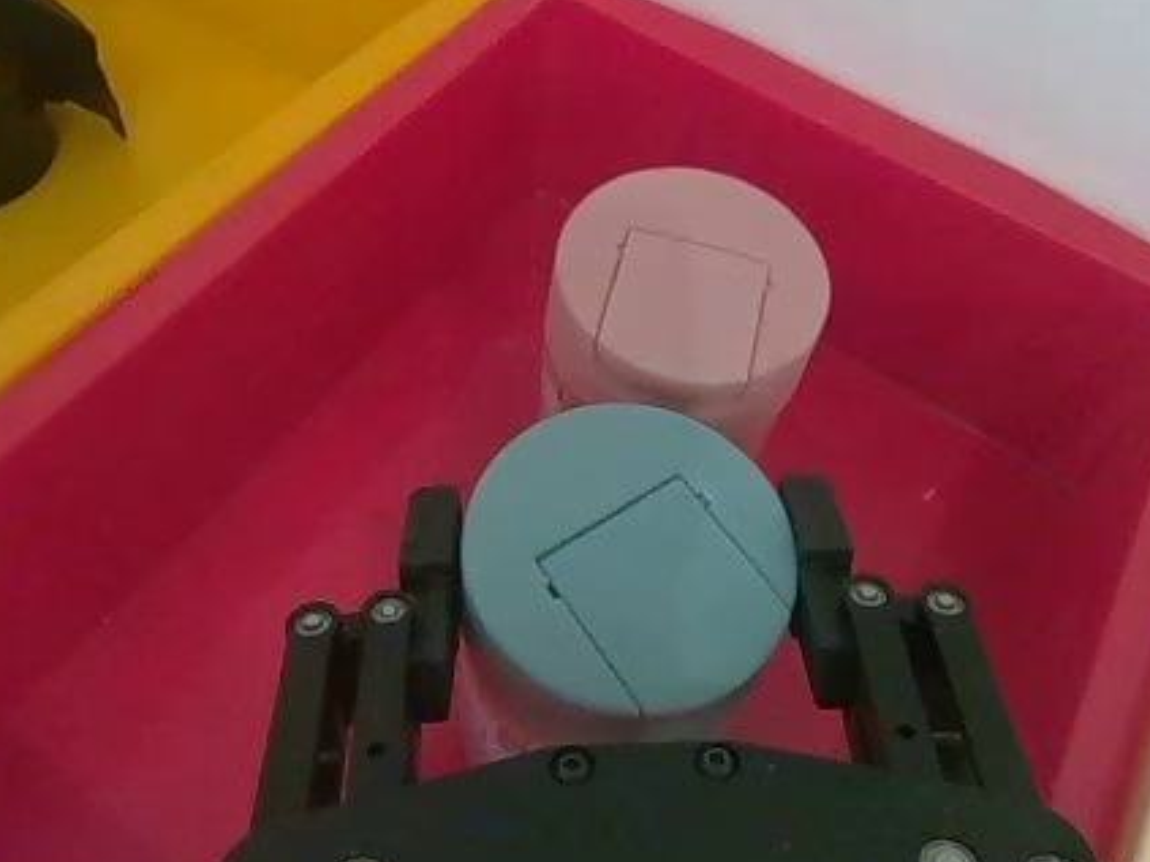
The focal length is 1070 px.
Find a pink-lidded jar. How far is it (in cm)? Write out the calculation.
Location: (689, 289)
Edges: (553, 266), (819, 333)
Span in the image = sqrt((819 - 553)^2 + (333 - 266)^2) = 274 px
Real span ≈ 4.7 cm
Distance = focal length * real span / span in the image = 1070 * 4.7 / 274 = 18.4 cm
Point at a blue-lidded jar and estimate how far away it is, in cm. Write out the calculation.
Location: (629, 556)
Edges: (460, 561), (795, 561)
Span in the image = 795 - 460 = 335 px
Real span ≈ 5.1 cm
Distance = focal length * real span / span in the image = 1070 * 5.1 / 335 = 16.3 cm
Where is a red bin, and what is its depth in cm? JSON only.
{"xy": [903, 205], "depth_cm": 23.7}
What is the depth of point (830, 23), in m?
0.243
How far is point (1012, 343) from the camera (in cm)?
24.4
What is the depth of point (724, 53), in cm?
24.9
